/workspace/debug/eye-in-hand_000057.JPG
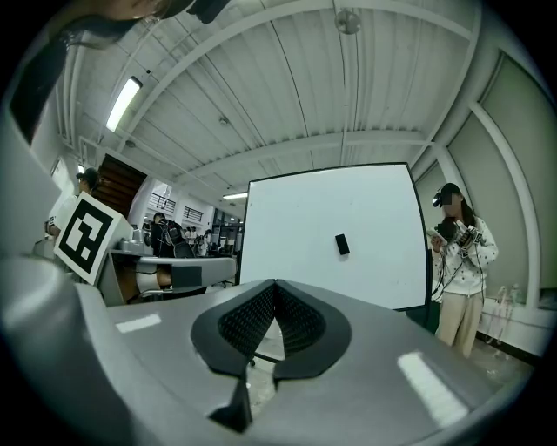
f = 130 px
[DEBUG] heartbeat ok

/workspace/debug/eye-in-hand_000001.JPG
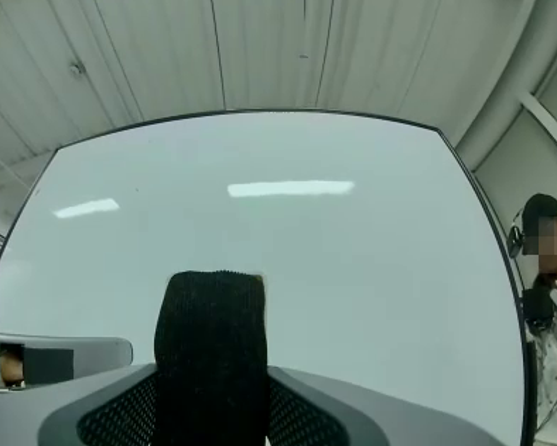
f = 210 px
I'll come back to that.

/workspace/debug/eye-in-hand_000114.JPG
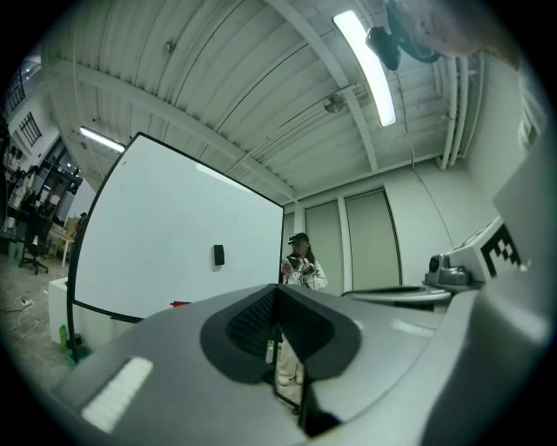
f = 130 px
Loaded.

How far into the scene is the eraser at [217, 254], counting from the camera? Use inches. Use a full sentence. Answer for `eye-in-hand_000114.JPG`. Looking through the camera, the eraser at [217, 254] is about 23.3 inches away.
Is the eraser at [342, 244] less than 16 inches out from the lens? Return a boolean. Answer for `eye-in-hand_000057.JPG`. false
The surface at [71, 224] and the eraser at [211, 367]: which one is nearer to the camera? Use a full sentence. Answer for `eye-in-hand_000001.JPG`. The surface at [71, 224] and the eraser at [211, 367] differ in depth, and the closer of them is the eraser at [211, 367].
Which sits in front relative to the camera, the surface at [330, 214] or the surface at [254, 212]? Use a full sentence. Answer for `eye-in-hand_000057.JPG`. When the surface at [330, 214] and the surface at [254, 212] are compared by distance to the camera, the closer is the surface at [330, 214].
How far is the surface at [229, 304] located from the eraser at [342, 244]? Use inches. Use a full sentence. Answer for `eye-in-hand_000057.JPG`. From the surface at [229, 304] to the eraser at [342, 244] it is 25.9 inches.
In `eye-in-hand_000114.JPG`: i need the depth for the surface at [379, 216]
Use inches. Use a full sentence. The depth of the surface at [379, 216] is 63.5 inches.
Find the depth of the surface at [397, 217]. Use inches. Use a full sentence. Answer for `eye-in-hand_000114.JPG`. The camera is separated from the surface at [397, 217] by 53.2 inches.
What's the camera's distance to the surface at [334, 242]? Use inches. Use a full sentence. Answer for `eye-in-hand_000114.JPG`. Relative to the camera, the surface at [334, 242] sits at a depth of 76.3 inches.
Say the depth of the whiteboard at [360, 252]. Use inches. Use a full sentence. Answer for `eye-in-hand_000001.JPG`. Relative to the camera, the whiteboard at [360, 252] sits at a depth of 12.5 inches.
